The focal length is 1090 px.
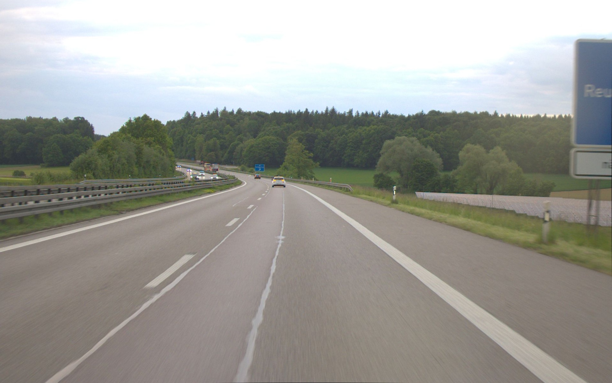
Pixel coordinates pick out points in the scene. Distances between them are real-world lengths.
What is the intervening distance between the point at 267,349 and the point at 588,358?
273cm

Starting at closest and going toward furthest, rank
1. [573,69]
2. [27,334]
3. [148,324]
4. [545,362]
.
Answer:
[545,362] → [27,334] → [148,324] → [573,69]

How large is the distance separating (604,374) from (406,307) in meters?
4.17

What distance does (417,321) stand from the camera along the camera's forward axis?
448 inches

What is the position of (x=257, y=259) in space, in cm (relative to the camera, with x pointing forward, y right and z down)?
(1962, -84, 128)

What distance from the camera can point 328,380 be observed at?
8.12m

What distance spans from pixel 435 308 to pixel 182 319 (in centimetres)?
304

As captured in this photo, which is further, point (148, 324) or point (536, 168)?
point (536, 168)

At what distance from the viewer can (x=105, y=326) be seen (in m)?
10.8

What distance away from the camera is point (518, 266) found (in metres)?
18.3

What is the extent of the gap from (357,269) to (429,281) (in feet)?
6.62

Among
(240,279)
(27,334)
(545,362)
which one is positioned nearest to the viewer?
(545,362)

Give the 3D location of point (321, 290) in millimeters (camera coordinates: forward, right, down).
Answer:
(14266, 230, 1337)

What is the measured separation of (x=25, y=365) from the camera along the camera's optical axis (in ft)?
28.3

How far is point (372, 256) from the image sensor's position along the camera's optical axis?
2038cm

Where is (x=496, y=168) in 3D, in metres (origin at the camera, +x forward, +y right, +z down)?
(26.24, 4.63, -0.47)

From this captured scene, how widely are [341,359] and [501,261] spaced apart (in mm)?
10665

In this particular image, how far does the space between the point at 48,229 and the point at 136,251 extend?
27.0ft

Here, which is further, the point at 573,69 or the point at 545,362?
the point at 573,69

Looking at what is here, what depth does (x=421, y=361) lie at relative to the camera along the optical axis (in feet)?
29.8

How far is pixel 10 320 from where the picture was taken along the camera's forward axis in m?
11.2

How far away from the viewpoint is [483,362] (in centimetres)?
897
